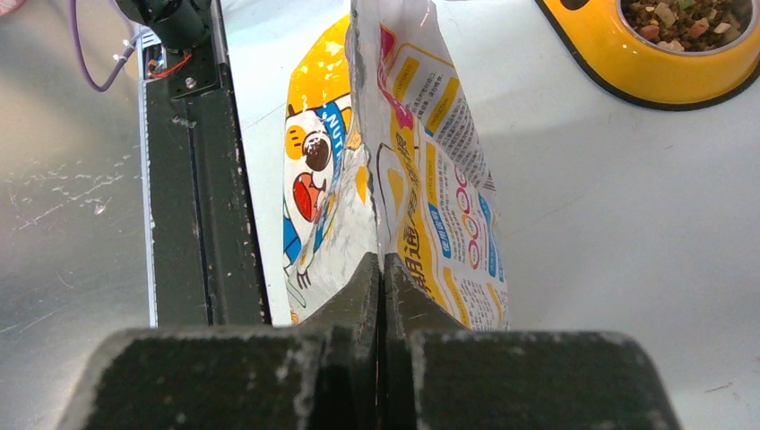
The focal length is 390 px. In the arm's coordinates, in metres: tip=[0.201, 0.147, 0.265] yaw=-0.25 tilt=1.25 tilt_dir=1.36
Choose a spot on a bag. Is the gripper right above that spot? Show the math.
Bag: at (392, 193)
Spot straight below the gripper: (416, 324)
Error right in the picture ≈ 0.005 m (measured in the arm's xy plane; from this camera angle, the point appears left of the landing spot)
Error up in the picture ≈ 0.030 m
Picture right, in the arm's axes = (cos(yaw), sin(yaw)) = (cos(-0.25), sin(-0.25)) = (0.969, -0.247)
Picture up, in the arm's axes = (-sin(yaw), cos(yaw)) = (0.247, 0.969)
Move = error right * picture right + error up * picture up = 0.005 * (0.969, -0.247) + 0.030 * (0.247, 0.969) = (0.012, 0.028) m
New position = tip + move = (0.201, 0.147) + (0.012, 0.028) = (0.213, 0.175) m
Length of the move = sqrt(0.012^2 + 0.028^2) = 0.030 m
Lined up (within 0.02 m)? 0.030 >= 0.02, so no
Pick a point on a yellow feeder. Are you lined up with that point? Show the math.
Yellow feeder: at (666, 80)
Spot straight below the gripper: (416, 324)
Error right in the picture ≈ 0.282 m
Error up in the picture ≈ 0.247 m
Picture right, in the arm's axes = (cos(yaw), sin(yaw)) = (cos(-0.25), sin(-0.25)) = (0.969, -0.247)
Picture up, in the arm's axes = (-sin(yaw), cos(yaw)) = (0.247, 0.969)
Move = error right * picture right + error up * picture up = 0.282 * (0.969, -0.247) + 0.247 * (0.247, 0.969) = (0.334, 0.170) m
New position = tip + move = (0.201, 0.147) + (0.334, 0.170) = (0.535, 0.317) m
Length of the move = sqrt(0.334^2 + 0.170^2) = 0.375 m
Lined up (within 0.02 m)? 0.375 >= 0.02, so no
